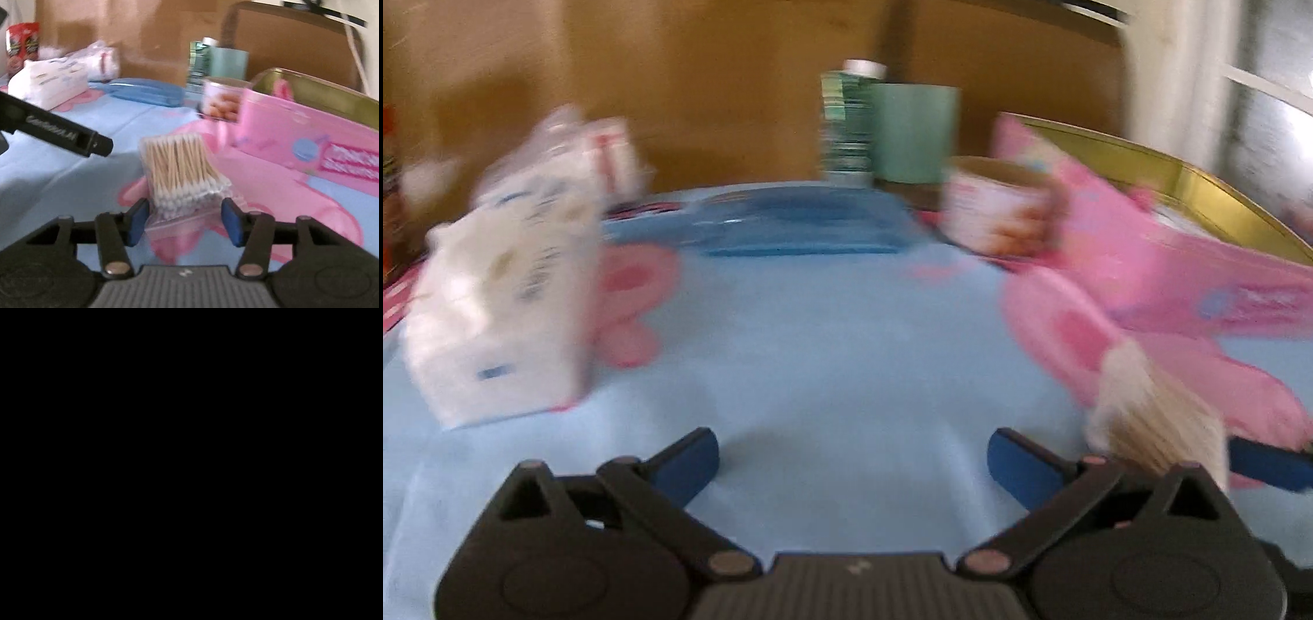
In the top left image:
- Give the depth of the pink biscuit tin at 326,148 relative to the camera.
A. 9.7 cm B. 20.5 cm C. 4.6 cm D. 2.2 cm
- B. 20.5 cm
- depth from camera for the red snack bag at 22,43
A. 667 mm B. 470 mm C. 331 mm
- B. 470 mm
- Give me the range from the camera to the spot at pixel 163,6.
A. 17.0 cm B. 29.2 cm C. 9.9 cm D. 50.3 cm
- D. 50.3 cm
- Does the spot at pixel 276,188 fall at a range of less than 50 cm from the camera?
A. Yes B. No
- A. Yes
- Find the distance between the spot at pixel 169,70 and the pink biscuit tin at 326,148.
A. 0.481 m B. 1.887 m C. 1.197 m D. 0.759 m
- A. 0.481 m
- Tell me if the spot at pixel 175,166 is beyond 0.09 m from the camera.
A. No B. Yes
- B. Yes
